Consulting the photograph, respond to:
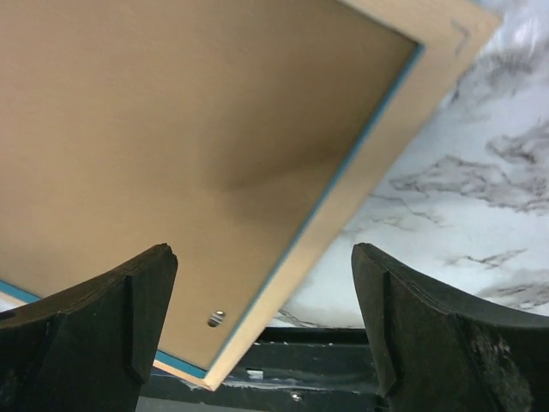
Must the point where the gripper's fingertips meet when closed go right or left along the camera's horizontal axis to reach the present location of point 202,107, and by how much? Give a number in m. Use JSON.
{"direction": "left", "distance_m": 0.028}

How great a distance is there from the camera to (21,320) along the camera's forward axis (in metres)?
0.07

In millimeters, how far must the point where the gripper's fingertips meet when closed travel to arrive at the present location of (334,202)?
41

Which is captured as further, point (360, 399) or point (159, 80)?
point (360, 399)

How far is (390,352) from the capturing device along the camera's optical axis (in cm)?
10.4

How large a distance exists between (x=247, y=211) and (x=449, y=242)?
106mm

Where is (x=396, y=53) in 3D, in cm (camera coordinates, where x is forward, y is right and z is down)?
(12.0, 4.3, -5.6)

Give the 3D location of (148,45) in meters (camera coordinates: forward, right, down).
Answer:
(0.143, -0.055, -0.070)

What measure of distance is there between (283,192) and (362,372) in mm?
178

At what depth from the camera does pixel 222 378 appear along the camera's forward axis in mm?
296

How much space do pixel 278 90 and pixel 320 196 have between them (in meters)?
0.06

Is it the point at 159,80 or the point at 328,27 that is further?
the point at 159,80

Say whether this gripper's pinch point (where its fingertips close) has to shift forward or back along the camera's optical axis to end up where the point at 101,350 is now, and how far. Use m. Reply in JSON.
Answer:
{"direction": "back", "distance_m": 0.062}

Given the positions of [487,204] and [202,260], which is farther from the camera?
[202,260]

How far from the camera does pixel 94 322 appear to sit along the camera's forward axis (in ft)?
0.28

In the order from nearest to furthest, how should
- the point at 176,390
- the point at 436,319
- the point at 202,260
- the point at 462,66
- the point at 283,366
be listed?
the point at 436,319 → the point at 462,66 → the point at 202,260 → the point at 283,366 → the point at 176,390

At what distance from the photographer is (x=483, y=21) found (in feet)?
0.34

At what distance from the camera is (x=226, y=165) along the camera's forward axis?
0.557ft

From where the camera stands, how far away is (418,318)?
83mm

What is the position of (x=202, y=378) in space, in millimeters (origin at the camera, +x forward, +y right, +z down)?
(301, -66, 153)

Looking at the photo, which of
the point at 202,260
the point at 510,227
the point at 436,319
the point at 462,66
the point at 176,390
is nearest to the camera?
the point at 436,319

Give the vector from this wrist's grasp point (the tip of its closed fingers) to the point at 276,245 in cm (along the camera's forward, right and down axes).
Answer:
(4.5, 0.6, 0.2)

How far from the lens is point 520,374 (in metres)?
0.05

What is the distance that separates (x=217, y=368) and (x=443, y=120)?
262 millimetres

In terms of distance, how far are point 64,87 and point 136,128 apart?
0.130ft

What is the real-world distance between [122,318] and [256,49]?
108mm

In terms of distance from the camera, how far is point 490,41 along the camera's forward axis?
0.376 ft
